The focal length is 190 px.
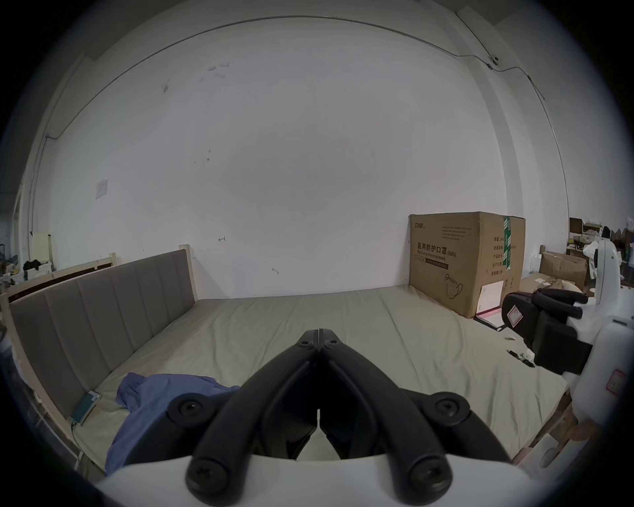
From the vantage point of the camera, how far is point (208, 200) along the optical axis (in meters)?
1.043

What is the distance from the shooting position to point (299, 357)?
80 millimetres

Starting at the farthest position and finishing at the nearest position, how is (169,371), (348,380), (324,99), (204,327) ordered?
(324,99), (204,327), (169,371), (348,380)

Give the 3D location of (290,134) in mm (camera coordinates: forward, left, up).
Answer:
(1029, 168, 764)

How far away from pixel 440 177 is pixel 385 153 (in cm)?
49.5

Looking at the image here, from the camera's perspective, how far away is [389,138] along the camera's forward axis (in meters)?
1.083

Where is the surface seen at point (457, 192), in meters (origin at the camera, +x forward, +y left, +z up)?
(1.187, -1.124, 0.495)

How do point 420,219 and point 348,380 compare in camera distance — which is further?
point 420,219

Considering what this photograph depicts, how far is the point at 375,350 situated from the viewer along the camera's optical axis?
0.573m

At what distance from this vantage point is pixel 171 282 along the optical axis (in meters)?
0.828

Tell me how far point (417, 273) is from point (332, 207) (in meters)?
0.712

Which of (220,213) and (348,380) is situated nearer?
(348,380)

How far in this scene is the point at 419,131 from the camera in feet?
3.561

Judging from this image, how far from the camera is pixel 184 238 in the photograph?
1.059 meters

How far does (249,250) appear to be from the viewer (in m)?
1.118

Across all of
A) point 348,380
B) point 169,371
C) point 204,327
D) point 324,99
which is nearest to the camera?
point 348,380

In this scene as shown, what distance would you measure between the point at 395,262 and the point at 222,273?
1.156 meters

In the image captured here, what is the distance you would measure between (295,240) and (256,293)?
1.408 ft

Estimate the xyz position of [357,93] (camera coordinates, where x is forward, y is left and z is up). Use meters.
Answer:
(1.011, -0.293, 1.164)

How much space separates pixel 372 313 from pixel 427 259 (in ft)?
1.663

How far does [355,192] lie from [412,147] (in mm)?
594

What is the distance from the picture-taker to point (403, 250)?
1.215 m

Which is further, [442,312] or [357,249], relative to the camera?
[357,249]
